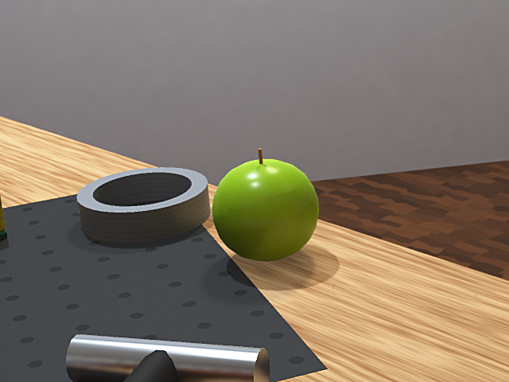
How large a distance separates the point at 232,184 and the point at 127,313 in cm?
11.1

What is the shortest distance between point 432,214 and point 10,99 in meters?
1.22

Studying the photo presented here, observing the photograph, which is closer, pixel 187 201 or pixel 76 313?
pixel 76 313

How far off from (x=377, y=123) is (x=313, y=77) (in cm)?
23.5

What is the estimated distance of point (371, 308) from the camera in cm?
71.6

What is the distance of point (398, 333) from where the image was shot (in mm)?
681

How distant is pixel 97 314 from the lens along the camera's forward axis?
743 mm

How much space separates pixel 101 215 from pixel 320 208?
2.38 meters

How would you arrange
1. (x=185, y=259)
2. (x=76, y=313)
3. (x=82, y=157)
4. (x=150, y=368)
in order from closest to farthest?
(x=150, y=368), (x=76, y=313), (x=185, y=259), (x=82, y=157)

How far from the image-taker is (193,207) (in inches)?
34.12

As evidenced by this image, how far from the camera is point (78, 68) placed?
3288 mm

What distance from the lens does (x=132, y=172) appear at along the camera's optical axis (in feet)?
3.06

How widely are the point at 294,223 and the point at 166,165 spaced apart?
2.65m

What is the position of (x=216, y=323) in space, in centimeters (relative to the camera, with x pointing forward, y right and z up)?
(71.5, -2.3, -8.1)

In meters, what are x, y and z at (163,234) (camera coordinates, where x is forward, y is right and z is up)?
(0.855, -0.067, -0.032)

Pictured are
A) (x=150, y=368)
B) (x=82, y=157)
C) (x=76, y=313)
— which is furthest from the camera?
(x=82, y=157)

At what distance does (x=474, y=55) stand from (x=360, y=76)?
331mm

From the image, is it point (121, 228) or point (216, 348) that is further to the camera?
point (121, 228)

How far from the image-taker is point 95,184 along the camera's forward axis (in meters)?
0.91

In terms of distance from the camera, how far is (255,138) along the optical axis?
338.8 cm

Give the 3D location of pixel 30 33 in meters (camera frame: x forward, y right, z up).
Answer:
(3.246, -0.621, 0.438)

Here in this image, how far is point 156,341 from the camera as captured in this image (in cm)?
64.0

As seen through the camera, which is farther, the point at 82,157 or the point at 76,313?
the point at 82,157
